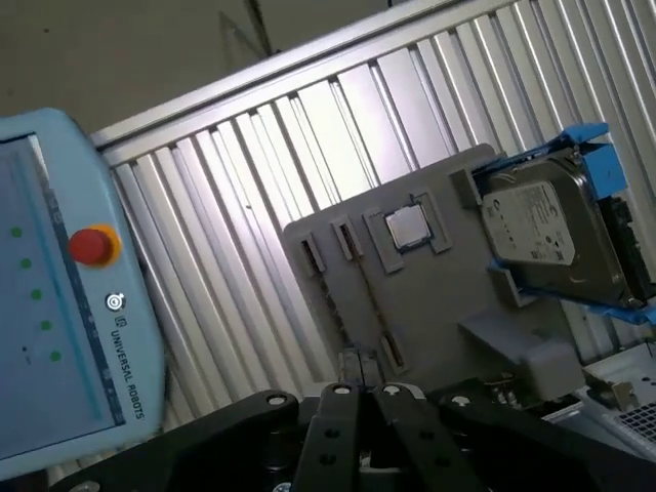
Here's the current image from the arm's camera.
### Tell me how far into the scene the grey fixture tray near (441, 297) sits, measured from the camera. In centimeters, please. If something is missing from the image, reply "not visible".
37.3

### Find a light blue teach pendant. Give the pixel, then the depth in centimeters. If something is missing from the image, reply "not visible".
(50, 287), 34.3 centimetres

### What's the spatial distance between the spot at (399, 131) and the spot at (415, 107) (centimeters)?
2.7

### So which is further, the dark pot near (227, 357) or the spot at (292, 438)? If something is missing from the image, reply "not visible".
not visible

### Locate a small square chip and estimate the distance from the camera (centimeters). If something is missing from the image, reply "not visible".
(407, 227), 35.8 centimetres

